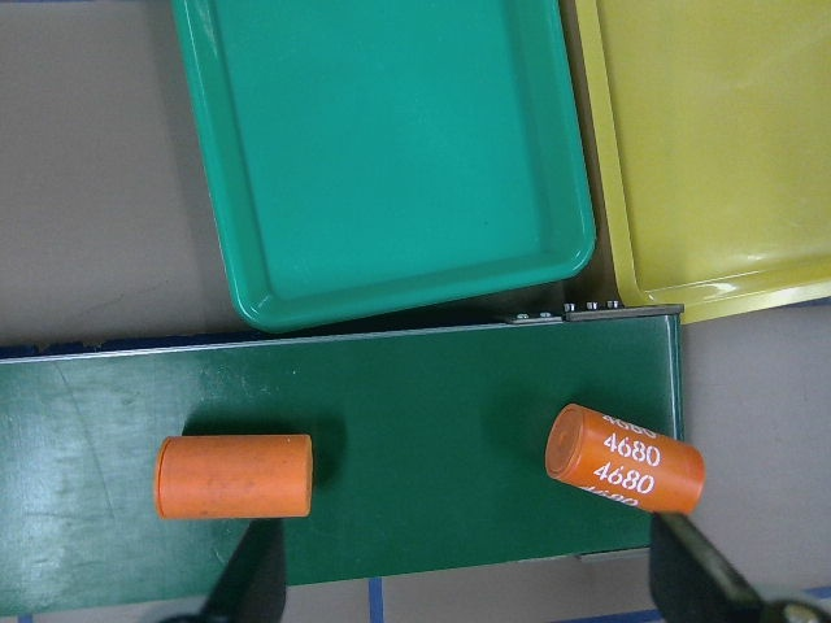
Q: how far to the green tray seen at (394, 152) from gripper tips in each direction
A: Left 0.030 m, then up 0.139 m, then forward 0.281 m
Q: Right or left: which way to slide the gripper toward the orange cylinder seen at (632, 466)?
A: Right
Q: Distance the end effector must still advance to come level with the orange cylinder seen at (632, 466)?
A: 0.177 m
